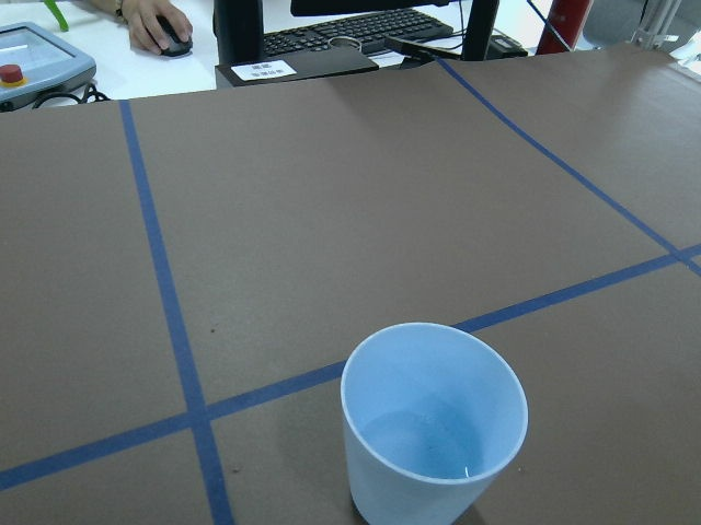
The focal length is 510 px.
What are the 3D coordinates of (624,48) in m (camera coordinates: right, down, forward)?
(0.441, -0.341, 0.809)

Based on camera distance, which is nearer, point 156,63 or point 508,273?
point 508,273

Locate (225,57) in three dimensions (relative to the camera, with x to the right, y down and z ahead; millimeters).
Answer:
(-190, -308, 763)

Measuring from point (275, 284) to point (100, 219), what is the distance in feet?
0.51

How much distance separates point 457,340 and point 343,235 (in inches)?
7.58

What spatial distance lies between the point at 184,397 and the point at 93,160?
0.899 feet

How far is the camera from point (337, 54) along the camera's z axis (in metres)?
0.77

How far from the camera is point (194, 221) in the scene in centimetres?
40.5

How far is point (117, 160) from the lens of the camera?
459mm

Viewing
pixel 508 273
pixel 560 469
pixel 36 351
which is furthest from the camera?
pixel 508 273

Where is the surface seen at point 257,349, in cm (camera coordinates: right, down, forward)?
(-5.8, 5.6, 31.9)

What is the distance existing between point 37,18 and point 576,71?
0.95 meters

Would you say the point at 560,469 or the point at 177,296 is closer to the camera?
the point at 560,469

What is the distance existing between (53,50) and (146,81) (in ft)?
0.48

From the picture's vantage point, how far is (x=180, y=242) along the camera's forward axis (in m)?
0.39

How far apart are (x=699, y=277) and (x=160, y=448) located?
41.7cm

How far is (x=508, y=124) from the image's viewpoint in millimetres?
579

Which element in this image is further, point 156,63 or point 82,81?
point 156,63

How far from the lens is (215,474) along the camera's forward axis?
25.8cm

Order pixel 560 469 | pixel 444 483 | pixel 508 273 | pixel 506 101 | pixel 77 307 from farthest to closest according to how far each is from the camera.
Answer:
pixel 506 101
pixel 508 273
pixel 77 307
pixel 560 469
pixel 444 483

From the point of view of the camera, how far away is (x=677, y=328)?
363 millimetres

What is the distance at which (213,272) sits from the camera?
0.36 metres

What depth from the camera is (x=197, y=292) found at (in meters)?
0.35
